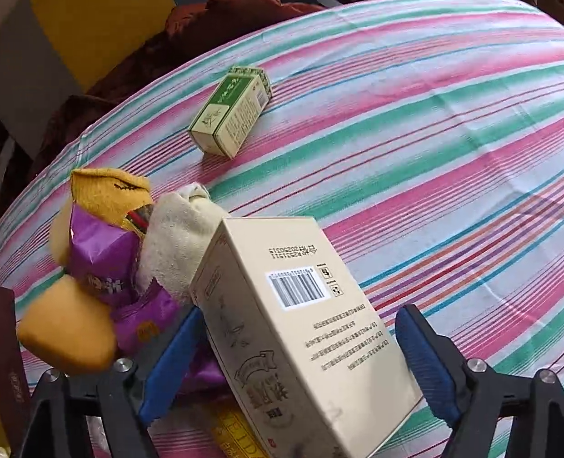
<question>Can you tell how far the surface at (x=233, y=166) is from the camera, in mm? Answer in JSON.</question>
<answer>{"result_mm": 200}</answer>
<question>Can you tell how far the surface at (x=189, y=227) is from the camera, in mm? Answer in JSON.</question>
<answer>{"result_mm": 142}</answer>
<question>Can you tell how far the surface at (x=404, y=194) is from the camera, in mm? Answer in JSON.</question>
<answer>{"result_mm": 160}</answer>
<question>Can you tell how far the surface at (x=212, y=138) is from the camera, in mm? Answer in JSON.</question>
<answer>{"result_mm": 184}</answer>
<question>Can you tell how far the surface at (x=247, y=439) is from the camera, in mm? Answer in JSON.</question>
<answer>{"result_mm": 106}</answer>
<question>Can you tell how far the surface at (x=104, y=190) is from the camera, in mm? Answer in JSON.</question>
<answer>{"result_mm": 153}</answer>
